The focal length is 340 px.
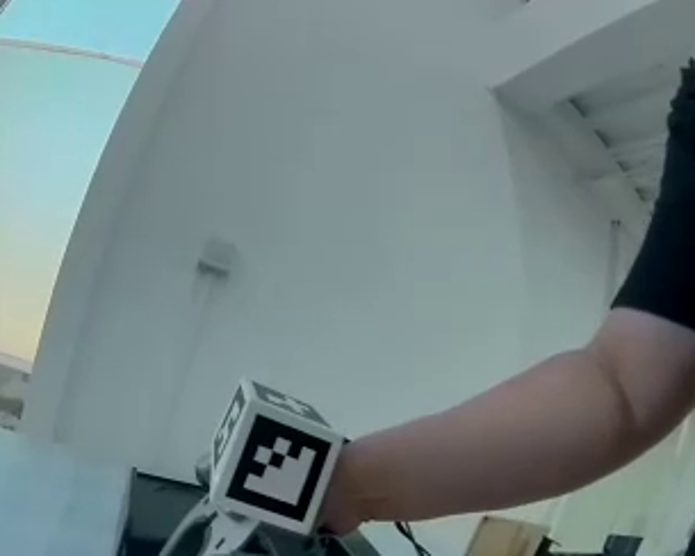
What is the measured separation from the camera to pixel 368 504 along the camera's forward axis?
21.0 centimetres

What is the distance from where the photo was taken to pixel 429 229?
47.61 inches

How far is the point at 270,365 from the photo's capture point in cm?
88.5

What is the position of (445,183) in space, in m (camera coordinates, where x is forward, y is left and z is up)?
(1.278, -0.339, 0.329)

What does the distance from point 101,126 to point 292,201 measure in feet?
2.575

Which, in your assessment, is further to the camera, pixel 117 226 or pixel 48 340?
pixel 117 226

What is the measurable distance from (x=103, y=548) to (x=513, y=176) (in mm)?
1715

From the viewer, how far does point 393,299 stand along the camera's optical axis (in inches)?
43.32

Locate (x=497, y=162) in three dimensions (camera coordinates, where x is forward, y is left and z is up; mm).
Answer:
(1442, -596, 465)

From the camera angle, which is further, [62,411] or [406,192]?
[406,192]

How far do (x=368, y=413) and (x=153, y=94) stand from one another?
110.0cm

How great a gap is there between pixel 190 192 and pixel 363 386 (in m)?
0.729

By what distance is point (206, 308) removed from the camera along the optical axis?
0.833 m

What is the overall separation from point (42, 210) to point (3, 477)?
1.031m

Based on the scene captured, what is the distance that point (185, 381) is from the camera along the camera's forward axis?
0.772 meters

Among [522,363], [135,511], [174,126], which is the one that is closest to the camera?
[135,511]

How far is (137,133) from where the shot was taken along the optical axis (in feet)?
2.674

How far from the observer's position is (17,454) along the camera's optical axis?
32.0 cm

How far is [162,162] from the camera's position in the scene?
846 millimetres

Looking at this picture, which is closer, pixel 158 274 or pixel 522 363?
pixel 158 274

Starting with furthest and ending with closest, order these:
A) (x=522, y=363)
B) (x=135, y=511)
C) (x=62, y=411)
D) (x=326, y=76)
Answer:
(x=522, y=363)
(x=326, y=76)
(x=62, y=411)
(x=135, y=511)

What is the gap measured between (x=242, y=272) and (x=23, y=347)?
81.9 cm

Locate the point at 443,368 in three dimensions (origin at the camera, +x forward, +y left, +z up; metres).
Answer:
(1.166, -0.328, -0.285)
